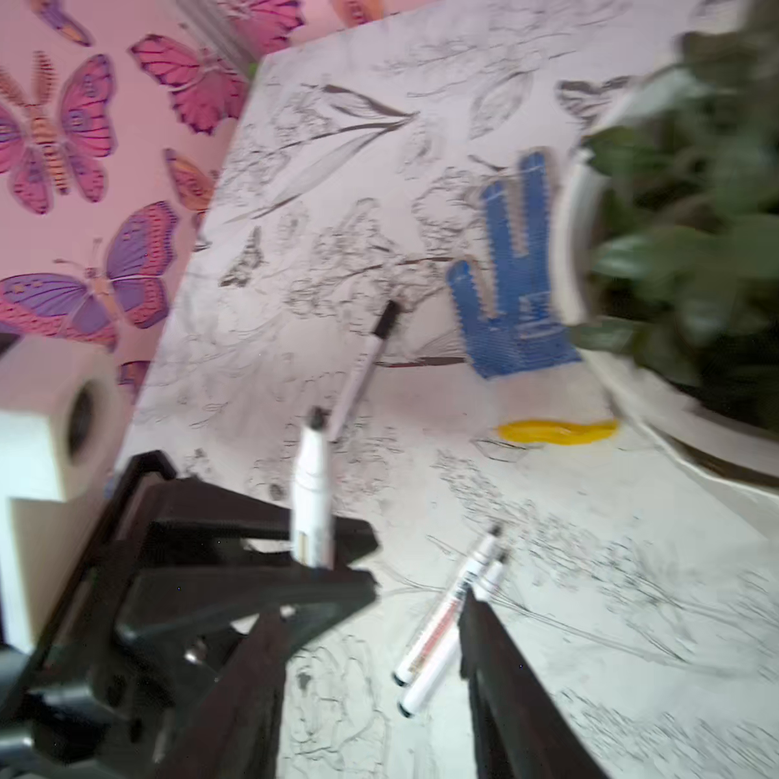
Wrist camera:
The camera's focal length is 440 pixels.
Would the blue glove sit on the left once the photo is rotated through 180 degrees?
yes
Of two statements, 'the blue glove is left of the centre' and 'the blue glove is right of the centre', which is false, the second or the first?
the first
